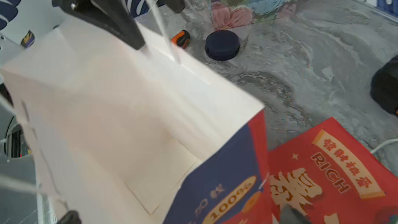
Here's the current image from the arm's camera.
### need width of the dark round lid at (222, 45)
[1] 14.6cm [2] 45.0cm [3] 8.3cm [4] 25.6cm
3

### What's the range from the camera to the dark round lid at (222, 45)?
[1] 56.8cm [2] 123.4cm
1

